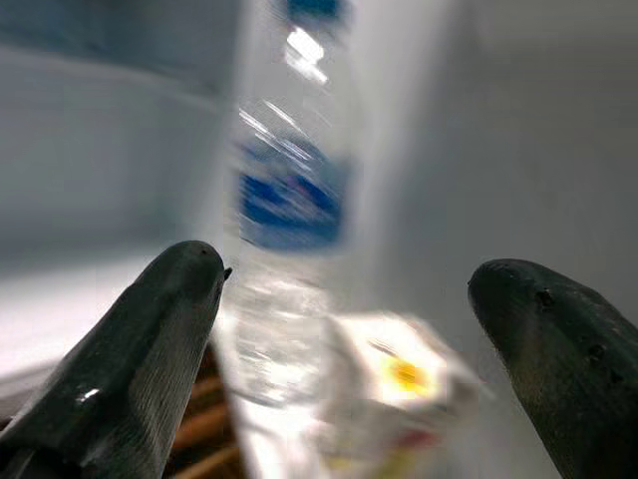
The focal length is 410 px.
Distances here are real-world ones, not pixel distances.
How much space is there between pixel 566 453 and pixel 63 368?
8.4cm

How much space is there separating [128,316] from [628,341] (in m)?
0.080

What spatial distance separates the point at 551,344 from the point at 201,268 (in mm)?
70

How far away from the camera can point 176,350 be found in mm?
70

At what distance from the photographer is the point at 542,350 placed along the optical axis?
7.4 cm

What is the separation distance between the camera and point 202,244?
95mm

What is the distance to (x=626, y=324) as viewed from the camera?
67mm

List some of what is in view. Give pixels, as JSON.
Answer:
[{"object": "small white pack", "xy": [399, 384]}, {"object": "bottle", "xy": [290, 199]}]

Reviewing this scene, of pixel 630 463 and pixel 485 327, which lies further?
pixel 485 327

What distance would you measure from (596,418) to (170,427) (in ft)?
0.235

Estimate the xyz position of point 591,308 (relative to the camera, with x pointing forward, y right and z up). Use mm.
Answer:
(70, 48, -13)

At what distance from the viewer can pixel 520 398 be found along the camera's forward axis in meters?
0.082

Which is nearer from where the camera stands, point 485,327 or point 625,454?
point 625,454

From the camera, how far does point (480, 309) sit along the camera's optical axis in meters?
0.096

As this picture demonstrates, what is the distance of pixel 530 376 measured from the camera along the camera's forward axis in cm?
7.9

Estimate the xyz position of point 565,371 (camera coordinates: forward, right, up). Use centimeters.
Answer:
(6.9, 4.3, -2.4)

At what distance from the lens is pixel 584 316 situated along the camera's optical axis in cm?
6.8
